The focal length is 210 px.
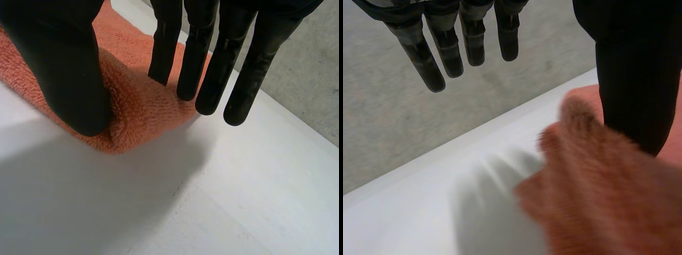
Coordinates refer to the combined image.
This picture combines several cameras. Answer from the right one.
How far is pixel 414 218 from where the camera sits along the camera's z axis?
23.1 cm

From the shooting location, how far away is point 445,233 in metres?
0.188

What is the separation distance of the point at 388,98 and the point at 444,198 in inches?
14.34

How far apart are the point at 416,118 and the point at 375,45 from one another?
0.607ft

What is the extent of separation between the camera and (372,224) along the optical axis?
263 mm

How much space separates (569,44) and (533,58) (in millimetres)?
131

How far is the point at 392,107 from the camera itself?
499mm

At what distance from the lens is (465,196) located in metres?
0.233

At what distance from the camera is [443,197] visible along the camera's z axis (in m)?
0.249

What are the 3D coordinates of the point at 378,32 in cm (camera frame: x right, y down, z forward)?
(-30.8, -22.2, 47.3)

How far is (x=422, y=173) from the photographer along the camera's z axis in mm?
373

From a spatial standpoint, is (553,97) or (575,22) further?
(575,22)

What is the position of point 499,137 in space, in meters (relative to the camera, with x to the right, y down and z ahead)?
(-0.024, 0.015, 0.372)

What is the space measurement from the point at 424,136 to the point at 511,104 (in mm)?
253

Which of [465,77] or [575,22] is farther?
[575,22]

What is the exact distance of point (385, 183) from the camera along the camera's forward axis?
16.47 inches

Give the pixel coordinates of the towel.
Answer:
(608, 202)

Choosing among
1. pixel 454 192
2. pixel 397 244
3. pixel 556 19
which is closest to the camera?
pixel 397 244
